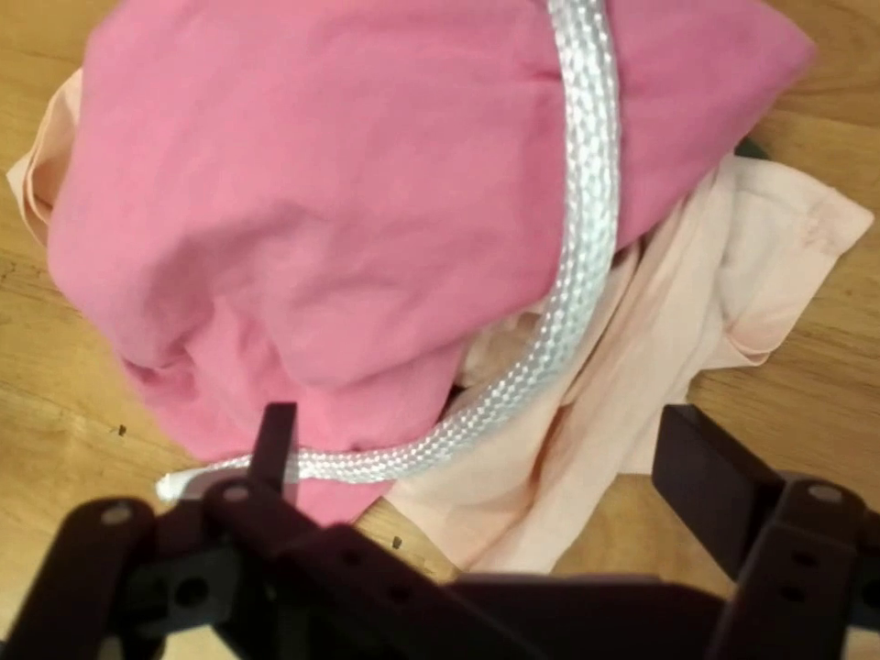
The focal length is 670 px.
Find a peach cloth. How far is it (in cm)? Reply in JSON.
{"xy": [714, 282], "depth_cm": 20.5}
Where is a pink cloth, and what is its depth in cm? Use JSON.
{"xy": [307, 212], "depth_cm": 19.3}
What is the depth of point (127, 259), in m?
0.222
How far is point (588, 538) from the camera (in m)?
0.297
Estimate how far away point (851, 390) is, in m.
0.267
